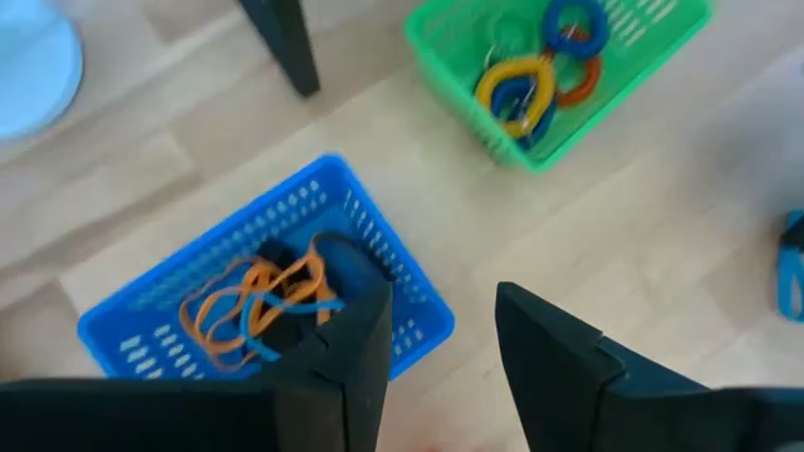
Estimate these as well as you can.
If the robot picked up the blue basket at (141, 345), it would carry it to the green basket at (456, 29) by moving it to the right in the frame.
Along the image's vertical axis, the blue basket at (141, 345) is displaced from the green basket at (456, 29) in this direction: down.
